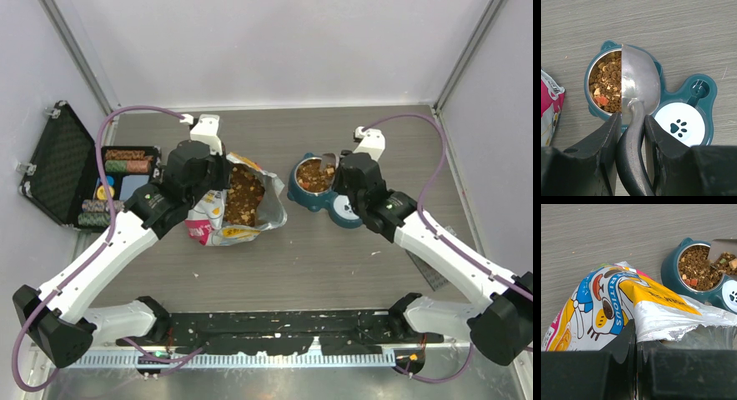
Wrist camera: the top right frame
Is the pet food at (607, 81) right of the gripper or left of it?

I'm going with left.

Determine the axial distance between the fingertips and the scoop at (640, 77).

I'd say 4 cm.

How far does the arm still need to advance before the fingertips are even with the pet food at (607, 81)?

About 14 cm along the axis.

